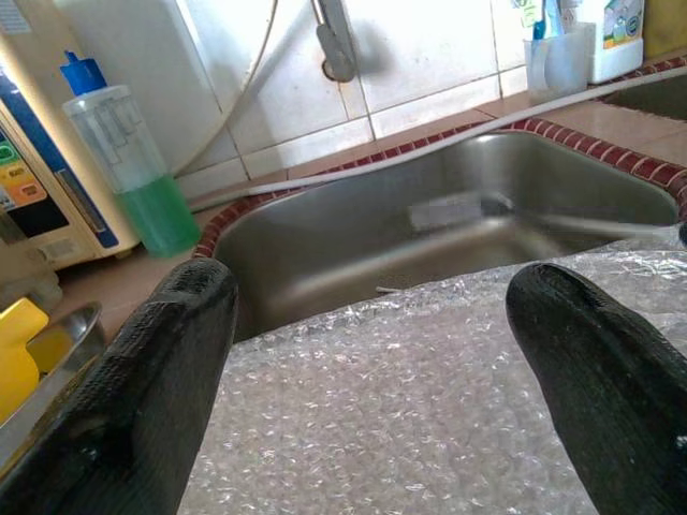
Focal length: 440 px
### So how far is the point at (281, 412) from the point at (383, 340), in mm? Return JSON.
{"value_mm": 62}

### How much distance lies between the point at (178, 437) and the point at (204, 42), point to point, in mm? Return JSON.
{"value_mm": 560}

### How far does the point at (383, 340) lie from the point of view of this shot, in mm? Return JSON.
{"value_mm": 224}

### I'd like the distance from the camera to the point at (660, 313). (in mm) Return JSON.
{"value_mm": 191}

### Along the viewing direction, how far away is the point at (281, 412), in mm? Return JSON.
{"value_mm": 205}

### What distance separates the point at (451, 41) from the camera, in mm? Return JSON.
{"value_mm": 564}

